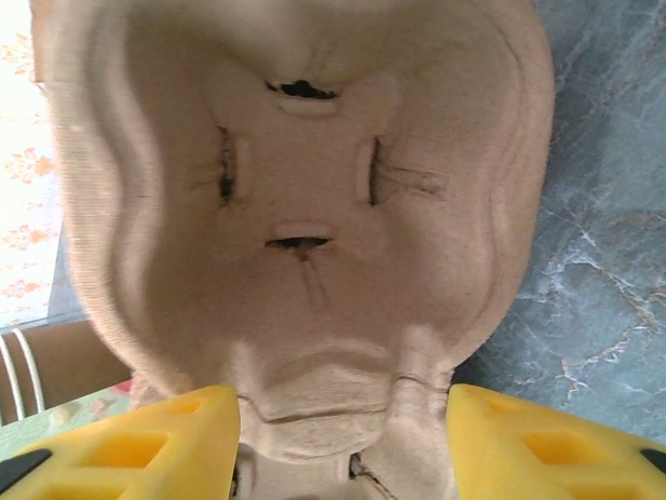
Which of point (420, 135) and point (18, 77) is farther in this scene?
point (18, 77)

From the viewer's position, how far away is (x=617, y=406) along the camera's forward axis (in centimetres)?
12.7

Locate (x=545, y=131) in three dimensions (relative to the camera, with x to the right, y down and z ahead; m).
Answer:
(0.047, -0.026, 0.091)

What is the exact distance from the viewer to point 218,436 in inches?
3.20

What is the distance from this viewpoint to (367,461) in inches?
5.90

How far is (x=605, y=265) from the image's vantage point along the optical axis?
12.2cm

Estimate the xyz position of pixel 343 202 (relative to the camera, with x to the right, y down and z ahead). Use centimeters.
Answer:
(0.3, -1.4, 12.2)

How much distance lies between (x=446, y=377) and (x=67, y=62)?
109mm

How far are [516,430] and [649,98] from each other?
0.10m

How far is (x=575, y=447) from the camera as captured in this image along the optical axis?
69 mm

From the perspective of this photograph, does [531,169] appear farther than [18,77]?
No

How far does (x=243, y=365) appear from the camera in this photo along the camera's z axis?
103 millimetres

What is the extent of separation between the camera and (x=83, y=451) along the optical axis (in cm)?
6.5

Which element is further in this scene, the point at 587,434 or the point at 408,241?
the point at 408,241

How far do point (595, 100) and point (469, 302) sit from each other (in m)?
0.07

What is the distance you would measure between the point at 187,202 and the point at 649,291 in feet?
0.41

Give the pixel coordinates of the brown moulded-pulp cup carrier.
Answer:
(306,205)

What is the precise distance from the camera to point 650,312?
117 mm
